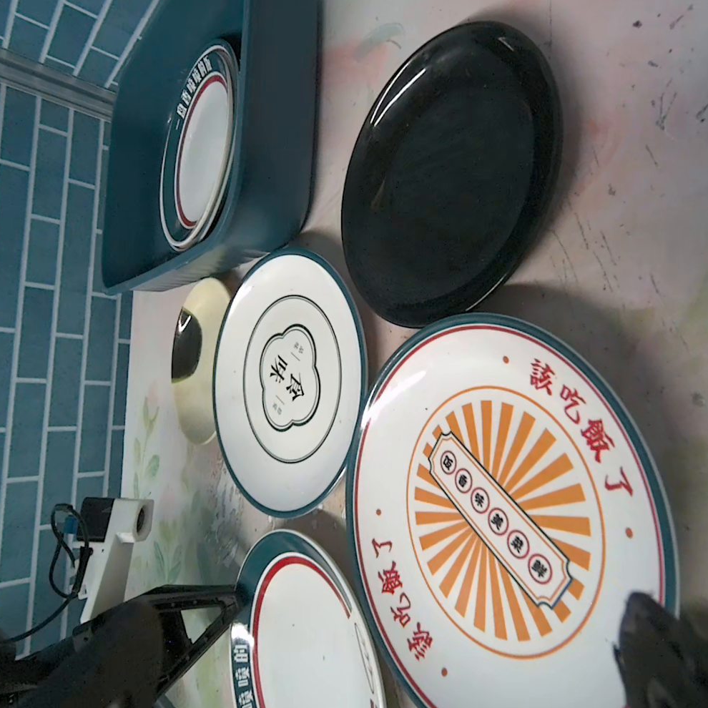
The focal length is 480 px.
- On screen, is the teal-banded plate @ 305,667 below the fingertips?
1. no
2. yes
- 2
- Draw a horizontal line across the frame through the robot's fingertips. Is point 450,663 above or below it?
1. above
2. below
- 2
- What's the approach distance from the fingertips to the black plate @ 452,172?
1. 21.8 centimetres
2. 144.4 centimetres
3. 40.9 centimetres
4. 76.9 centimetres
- 1
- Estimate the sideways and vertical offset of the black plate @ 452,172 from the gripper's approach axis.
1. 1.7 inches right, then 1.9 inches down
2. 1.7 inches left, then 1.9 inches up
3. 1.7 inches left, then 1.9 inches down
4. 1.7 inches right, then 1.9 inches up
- 4
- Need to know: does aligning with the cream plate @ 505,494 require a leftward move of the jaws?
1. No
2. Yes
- 1
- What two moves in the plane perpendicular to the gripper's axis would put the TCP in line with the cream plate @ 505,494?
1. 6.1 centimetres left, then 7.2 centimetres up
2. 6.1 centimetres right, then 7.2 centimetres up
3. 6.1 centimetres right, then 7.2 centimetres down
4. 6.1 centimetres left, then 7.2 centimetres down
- 3
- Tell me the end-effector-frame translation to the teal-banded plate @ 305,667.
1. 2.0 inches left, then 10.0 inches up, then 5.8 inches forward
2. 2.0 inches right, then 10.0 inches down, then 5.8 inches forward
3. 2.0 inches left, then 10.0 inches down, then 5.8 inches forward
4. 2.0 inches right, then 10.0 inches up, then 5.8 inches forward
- 3
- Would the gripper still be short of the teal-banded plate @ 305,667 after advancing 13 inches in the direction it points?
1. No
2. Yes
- 1
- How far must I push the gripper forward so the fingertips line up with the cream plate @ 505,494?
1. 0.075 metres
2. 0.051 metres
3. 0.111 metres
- 3
